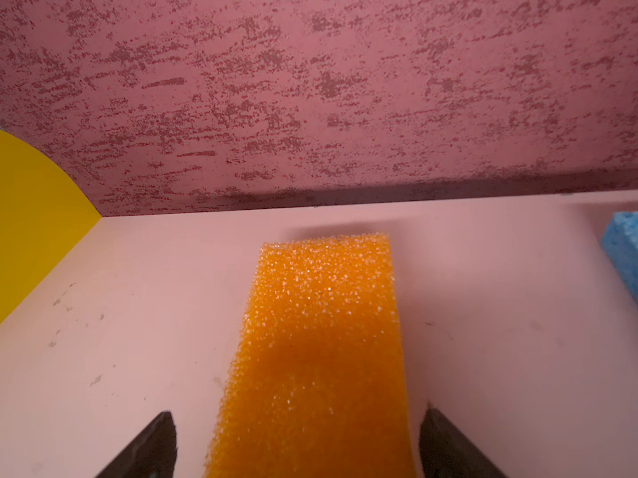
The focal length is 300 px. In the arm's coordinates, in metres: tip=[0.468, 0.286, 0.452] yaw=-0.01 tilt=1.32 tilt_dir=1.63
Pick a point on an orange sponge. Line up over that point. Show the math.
Orange sponge: pixel (314, 369)
Where the gripper would land: (301, 443)
Gap right in the image ≈ 0.006 m
Gap up in the image ≈ 0.023 m
Image right, in the arm's axes = (cos(yaw), sin(yaw)) = (cos(-0.01), sin(-0.01)) = (1.000, -0.010)
Image up, in the arm's axes = (-sin(yaw), cos(yaw)) = (0.010, 1.000)
Move = gap right × image right + gap up × image up = 0.006 × (1.000, -0.010) + 0.023 × (0.010, 1.000) = (0.006, 0.023) m
New position = tip + move = (0.468, 0.286) + (0.006, 0.023) = (0.474, 0.309) m
Distance to move = √(0.006² + 0.023²) = 0.024 m
Already lined up (within 0.02 m)? 0.024 ≥ 0.02, so no
